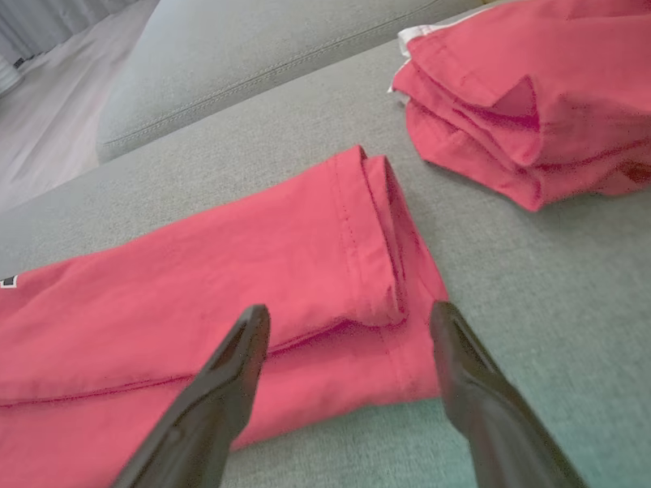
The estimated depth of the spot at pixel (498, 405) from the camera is 6.9 centimeters.
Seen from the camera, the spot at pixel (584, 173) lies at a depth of 14.6 centimeters.
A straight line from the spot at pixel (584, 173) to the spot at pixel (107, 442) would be 21.7 centimeters long.
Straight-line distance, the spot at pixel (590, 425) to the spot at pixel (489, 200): 10.2 centimeters.
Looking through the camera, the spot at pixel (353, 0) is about 49.8 centimeters away.
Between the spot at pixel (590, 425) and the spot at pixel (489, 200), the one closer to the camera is the spot at pixel (590, 425).
